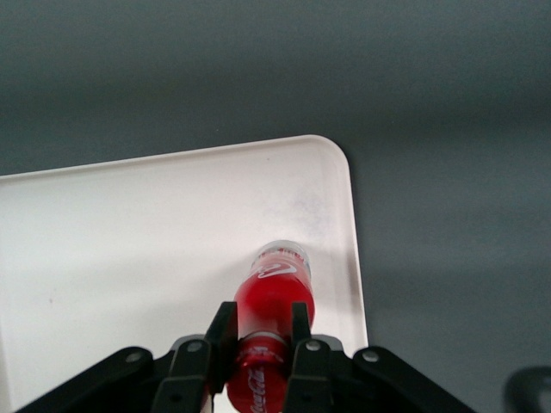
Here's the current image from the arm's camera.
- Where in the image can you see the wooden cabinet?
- I don't see any wooden cabinet in this image.
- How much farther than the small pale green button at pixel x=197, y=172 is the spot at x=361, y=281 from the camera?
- This photo doesn't show any small pale green button.
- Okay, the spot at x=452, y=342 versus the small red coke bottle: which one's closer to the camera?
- Pretty sure it's the small red coke bottle.
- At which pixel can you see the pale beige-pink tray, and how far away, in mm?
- x=129, y=240, 322 mm
